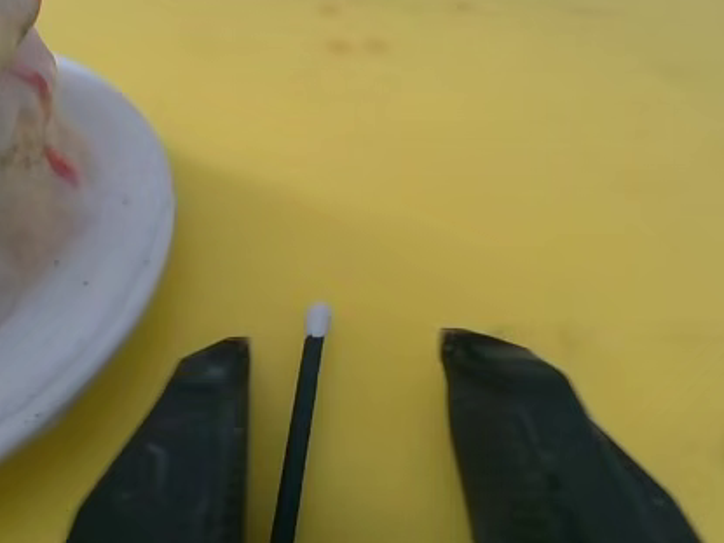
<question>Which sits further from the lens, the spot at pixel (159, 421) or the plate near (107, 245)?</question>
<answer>the plate near (107, 245)</answer>
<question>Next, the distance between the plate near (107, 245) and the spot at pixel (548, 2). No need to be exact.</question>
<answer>Approximately 19 cm.</answer>
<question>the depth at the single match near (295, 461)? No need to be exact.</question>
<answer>It's 9 cm away.</answer>
